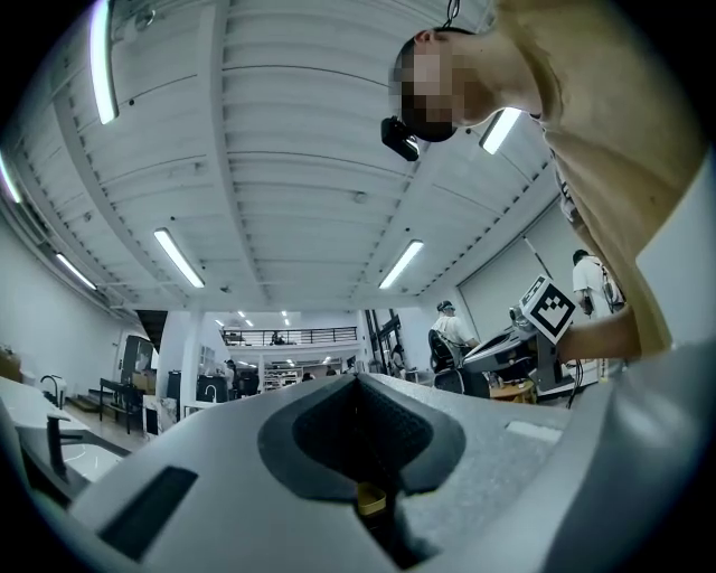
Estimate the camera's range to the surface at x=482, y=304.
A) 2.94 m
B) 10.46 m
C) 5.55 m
A) 2.94 m
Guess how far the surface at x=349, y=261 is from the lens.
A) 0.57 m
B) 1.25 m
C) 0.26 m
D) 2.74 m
D) 2.74 m
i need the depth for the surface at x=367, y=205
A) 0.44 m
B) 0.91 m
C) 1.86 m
C) 1.86 m
